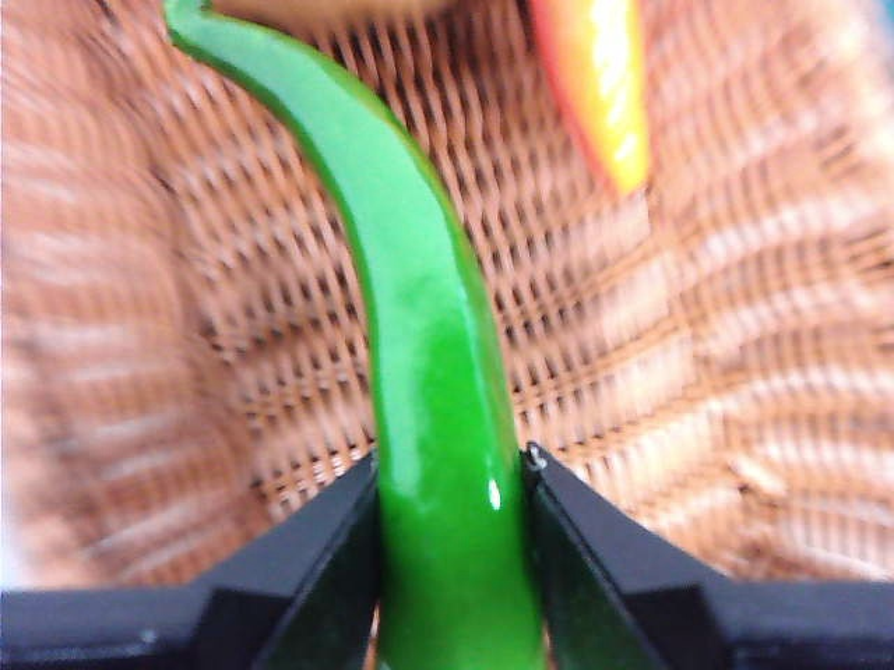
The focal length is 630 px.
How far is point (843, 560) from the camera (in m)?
0.17
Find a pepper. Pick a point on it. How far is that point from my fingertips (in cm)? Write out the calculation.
Where the fingertips would meet: pixel (462, 488), depth: about 12.3 cm
Pepper: pixel (588, 38), depth: about 16.3 cm
Ahead = object depth - fingertip depth = 16.3 - 12.3 = 4.0 cm
Right of the fingertips: about 3.3 cm
Down from the fingertips: about -10.6 cm
Total distance = sqrt(ahead^2 + right^2 + down^2) = sqrt(4.0^2 + 3.3^2 + (-10.6)^2) = 11.8 cm
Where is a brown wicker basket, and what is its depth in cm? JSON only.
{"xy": [696, 327], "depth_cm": 18.5}
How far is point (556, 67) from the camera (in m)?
0.17
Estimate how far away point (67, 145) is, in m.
0.16
